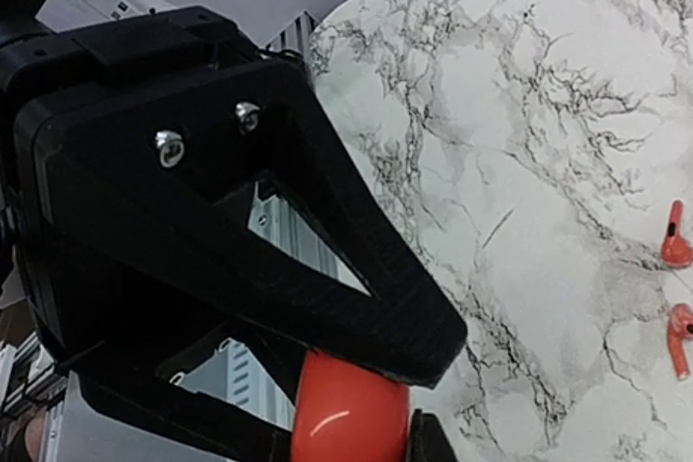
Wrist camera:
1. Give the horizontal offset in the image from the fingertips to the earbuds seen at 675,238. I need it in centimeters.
16.6 centimeters to the right or so.
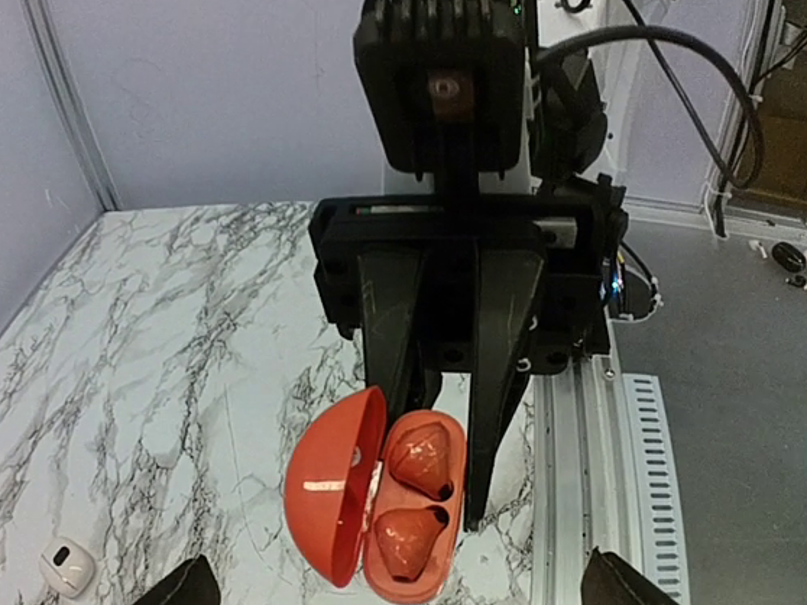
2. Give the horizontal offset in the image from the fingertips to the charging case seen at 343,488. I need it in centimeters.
1.2 centimeters to the left or so.
